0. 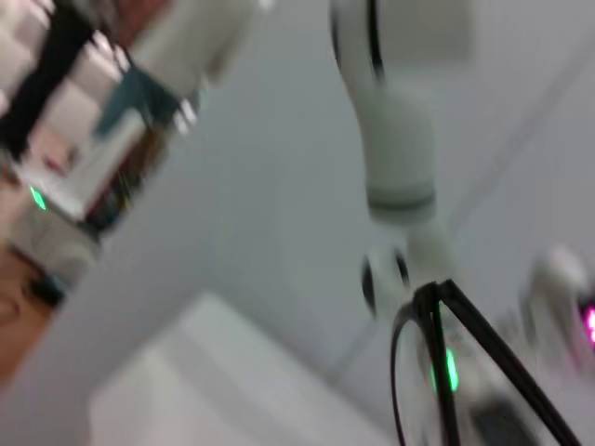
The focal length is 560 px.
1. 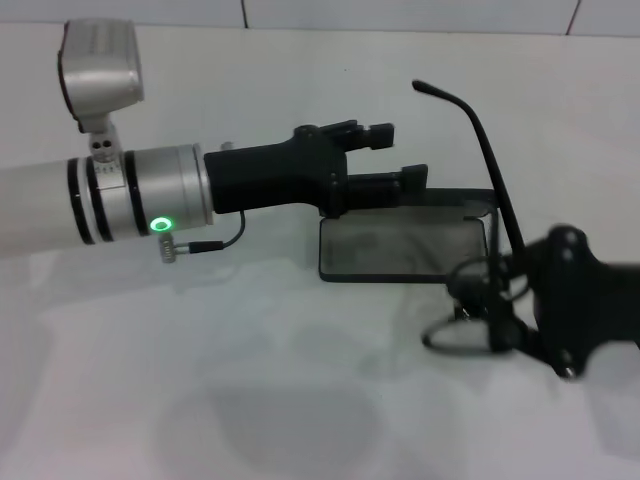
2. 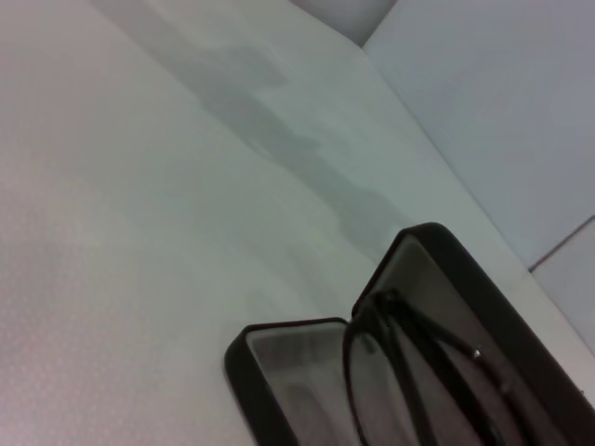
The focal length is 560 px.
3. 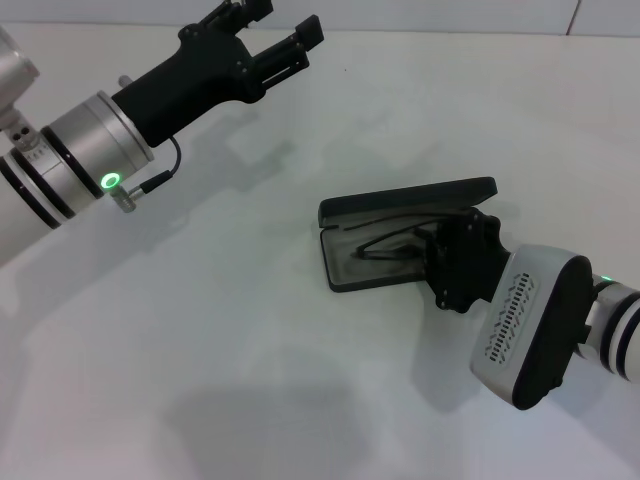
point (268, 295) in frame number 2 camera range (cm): 25.5
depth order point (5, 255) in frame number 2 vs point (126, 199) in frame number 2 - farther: point (126, 199) in frame number 2
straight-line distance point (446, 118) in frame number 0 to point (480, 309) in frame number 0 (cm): 25.1
